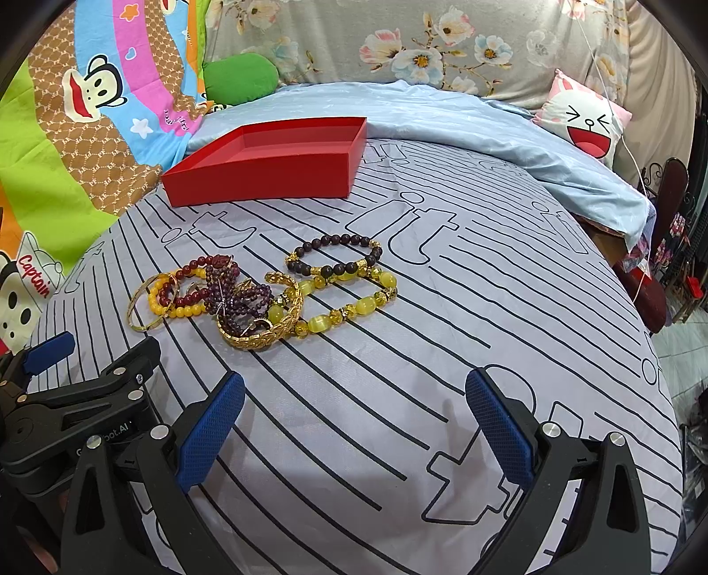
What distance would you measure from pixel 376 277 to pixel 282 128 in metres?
0.40

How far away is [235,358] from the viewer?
15.0 centimetres

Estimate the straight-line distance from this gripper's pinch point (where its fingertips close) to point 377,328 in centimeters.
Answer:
4.1

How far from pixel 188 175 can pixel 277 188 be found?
0.374 ft

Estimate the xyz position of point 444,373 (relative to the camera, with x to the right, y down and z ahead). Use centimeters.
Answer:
(4.9, 4.1, 14.2)

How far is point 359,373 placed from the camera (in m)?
0.14

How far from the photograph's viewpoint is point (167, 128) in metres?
0.45

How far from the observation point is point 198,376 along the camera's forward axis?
0.14 metres

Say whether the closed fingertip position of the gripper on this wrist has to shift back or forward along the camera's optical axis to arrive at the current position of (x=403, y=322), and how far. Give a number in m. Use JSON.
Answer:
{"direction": "forward", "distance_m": 0.037}

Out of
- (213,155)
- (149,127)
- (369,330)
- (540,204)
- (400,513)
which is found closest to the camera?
(400,513)

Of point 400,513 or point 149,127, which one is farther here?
point 149,127

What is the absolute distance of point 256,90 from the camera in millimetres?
810

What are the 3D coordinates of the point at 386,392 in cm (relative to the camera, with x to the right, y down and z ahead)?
(1.6, 4.9, 13.6)

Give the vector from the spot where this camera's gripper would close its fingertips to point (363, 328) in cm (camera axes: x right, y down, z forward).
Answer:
(0.4, -1.8, 3.5)

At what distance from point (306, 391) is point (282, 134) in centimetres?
46.4

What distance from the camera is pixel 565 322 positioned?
0.522 feet

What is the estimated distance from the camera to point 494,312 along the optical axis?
0.17 meters

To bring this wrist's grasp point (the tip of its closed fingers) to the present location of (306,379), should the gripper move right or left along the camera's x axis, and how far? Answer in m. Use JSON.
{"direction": "left", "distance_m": 0.027}

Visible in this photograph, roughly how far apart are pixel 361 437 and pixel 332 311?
2.97 inches

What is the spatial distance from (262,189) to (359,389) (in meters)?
0.24

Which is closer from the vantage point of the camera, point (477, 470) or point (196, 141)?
point (477, 470)

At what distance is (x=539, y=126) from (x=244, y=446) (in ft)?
4.08

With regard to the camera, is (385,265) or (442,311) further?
(385,265)

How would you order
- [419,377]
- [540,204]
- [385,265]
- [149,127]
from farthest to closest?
[149,127] > [540,204] > [385,265] > [419,377]

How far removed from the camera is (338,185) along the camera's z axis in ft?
0.86

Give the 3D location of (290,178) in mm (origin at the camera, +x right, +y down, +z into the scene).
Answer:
(-67, -124, 263)

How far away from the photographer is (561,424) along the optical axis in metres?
0.11
